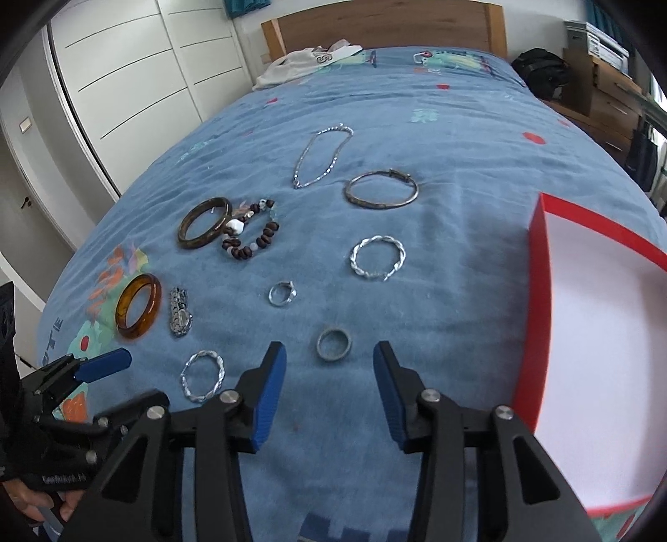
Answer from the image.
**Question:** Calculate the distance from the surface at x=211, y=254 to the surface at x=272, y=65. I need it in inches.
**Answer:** 60.5 inches.

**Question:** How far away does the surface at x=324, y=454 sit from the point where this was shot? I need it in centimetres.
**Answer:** 11.2 centimetres.

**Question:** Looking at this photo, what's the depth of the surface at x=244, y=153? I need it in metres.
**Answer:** 0.373 metres.

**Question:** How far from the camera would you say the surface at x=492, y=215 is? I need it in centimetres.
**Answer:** 18.1 centimetres.

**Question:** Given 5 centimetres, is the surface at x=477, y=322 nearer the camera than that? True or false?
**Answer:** False.

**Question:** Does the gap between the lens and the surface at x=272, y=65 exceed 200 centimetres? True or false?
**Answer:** False.

